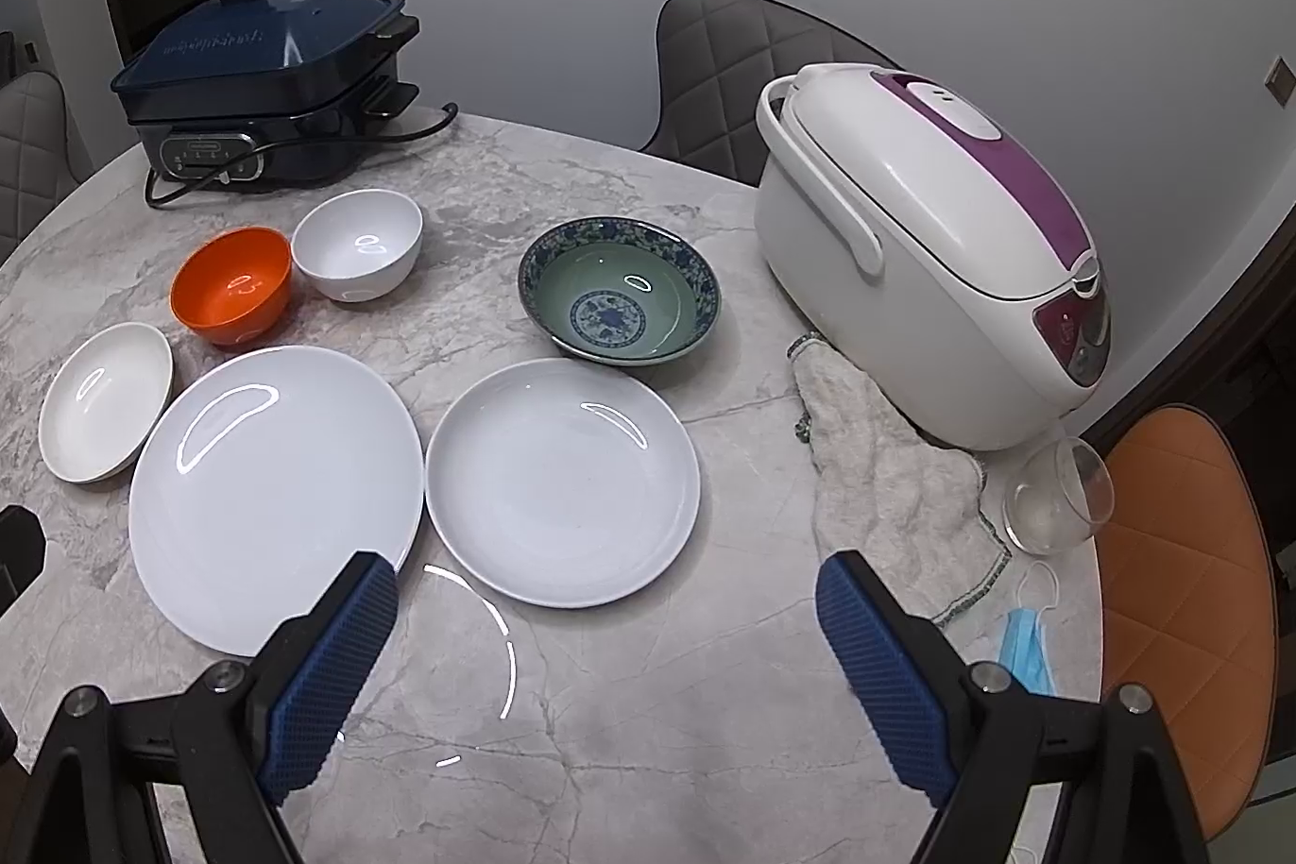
The smaller white plate at (563, 483) is approximately 17.8 centimeters in width.
The segment joining the cloth at (898, 500) and the blue mask at (1025, 658) has a length of 16.6 centimeters.
Between the white bowl at (353, 245) and the large plate at (284, 466), the nearer to the camera turns out to be the large plate.
In the real scene, the white bowl at (353, 245) and the smaller white plate at (563, 483) are separated by 27.6 centimeters, point to point.
